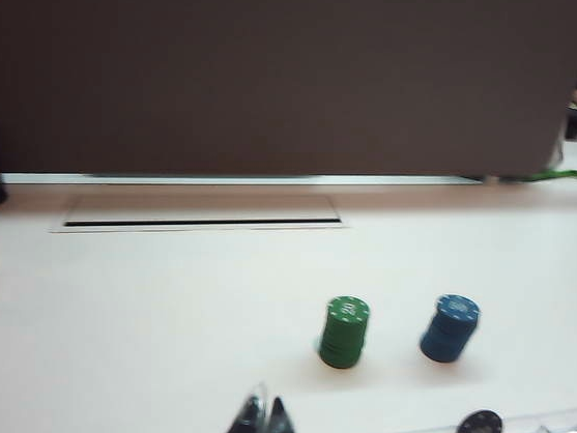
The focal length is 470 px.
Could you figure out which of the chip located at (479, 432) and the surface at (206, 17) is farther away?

the surface at (206, 17)

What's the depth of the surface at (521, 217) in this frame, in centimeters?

around 73.2 centimeters

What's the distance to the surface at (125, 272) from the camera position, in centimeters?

around 53.4 centimeters

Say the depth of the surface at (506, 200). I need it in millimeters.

around 784 millimeters

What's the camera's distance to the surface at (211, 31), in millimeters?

around 644 millimeters

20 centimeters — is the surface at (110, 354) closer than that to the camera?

no

